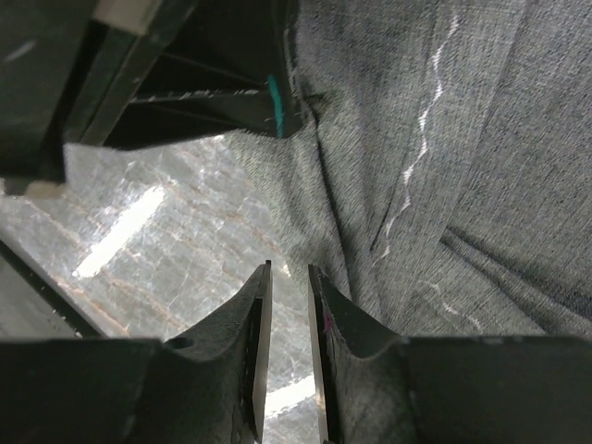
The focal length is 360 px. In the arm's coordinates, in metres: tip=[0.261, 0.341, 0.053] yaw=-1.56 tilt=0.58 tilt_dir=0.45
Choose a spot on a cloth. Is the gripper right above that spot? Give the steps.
Cloth: pixel (430, 182)
Going straight down, the gripper lands at: (298, 259)
Offset right in the image: about 0.054 m
Offset up in the image: about 0.033 m
Image right, in the arm's axes = (cos(yaw), sin(yaw)) = (cos(-1.56), sin(-1.56)) = (0.011, -1.000)
Image up, in the arm's axes = (-sin(yaw), cos(yaw)) = (1.000, 0.011)
Move = offset right * image right + offset up * image up = 0.054 * (0.011, -1.000) + 0.033 * (1.000, 0.011) = (0.034, -0.054) m
New position = tip + move = (0.261, 0.341) + (0.034, -0.054) = (0.295, 0.287) m
Distance to move = sqrt(0.034^2 + (-0.054)^2) = 0.064 m
Lined up (within 0.02 m)? 0.064 >= 0.02, so no
